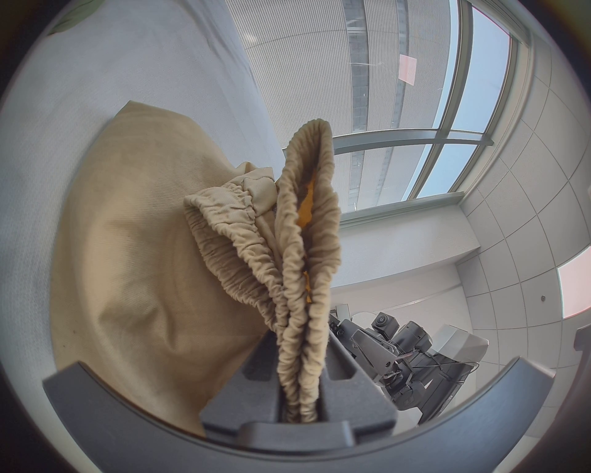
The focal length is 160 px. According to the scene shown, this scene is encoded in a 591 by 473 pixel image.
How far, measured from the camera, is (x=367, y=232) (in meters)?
1.95

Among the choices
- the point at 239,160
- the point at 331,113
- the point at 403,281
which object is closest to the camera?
the point at 239,160

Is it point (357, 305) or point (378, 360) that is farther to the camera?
point (357, 305)

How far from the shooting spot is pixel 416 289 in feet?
6.89

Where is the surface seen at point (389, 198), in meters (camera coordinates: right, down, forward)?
(1.220, -0.502, 1.861)

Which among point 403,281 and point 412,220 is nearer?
point 412,220

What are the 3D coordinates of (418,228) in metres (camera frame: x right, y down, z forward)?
(1.646, -0.113, 1.812)

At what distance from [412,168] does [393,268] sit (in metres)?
1.20

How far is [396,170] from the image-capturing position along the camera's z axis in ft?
4.79

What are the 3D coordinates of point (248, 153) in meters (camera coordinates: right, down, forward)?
(-0.125, -0.224, 0.388)

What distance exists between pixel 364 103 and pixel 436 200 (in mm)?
1746

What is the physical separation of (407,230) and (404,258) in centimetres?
38.9

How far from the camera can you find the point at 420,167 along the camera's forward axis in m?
1.47

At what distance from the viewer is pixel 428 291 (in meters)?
2.04

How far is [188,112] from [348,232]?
202.5cm

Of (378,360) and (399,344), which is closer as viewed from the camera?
(378,360)

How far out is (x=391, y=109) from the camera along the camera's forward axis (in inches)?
37.76

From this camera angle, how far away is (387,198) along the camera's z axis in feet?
6.13

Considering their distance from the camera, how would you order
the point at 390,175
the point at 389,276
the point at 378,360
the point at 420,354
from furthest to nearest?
the point at 389,276 → the point at 390,175 → the point at 420,354 → the point at 378,360

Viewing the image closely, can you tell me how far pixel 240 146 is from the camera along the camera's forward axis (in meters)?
0.34

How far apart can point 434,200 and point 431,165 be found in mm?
554

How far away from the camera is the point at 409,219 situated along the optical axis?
6.149 ft

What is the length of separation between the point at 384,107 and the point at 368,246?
1.51 meters
